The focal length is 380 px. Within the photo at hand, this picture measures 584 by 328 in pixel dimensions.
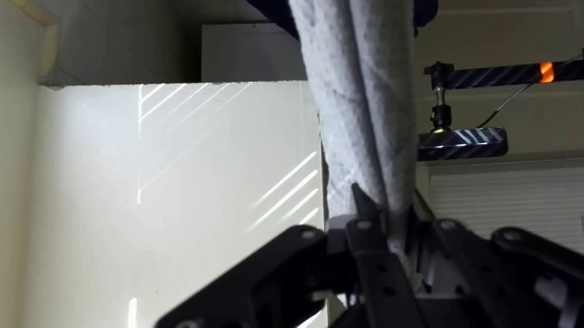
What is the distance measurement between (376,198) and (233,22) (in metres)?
0.888

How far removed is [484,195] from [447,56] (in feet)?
1.872

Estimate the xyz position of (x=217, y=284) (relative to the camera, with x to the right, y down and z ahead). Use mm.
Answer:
(-19, 30, 97)

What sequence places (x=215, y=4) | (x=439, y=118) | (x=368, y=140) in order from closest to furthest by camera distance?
(x=368, y=140) → (x=439, y=118) → (x=215, y=4)

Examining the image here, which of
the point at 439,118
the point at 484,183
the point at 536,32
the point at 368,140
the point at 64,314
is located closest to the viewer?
the point at 368,140

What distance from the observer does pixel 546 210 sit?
137.9 cm

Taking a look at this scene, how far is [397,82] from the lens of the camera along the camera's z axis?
0.135 meters

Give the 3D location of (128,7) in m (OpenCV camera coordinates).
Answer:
(-0.279, -0.268, 0.675)

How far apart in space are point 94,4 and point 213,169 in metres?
0.334

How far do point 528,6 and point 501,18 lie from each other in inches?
5.01

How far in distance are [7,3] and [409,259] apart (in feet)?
1.572

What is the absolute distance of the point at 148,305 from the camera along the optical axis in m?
0.414

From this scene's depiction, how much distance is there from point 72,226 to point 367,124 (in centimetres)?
40.0

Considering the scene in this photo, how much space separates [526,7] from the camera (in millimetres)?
1542

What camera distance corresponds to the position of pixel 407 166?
0.145 m

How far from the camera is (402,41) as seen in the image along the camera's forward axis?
133 millimetres

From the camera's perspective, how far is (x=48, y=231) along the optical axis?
16.83 inches

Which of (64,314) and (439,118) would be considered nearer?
(64,314)

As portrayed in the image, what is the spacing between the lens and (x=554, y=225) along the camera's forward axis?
137.2 centimetres

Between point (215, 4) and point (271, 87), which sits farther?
point (215, 4)

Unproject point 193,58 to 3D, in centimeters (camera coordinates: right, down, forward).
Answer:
(-25.8, -27.8, 103.4)

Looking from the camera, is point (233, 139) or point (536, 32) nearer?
point (233, 139)

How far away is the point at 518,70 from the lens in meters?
0.542
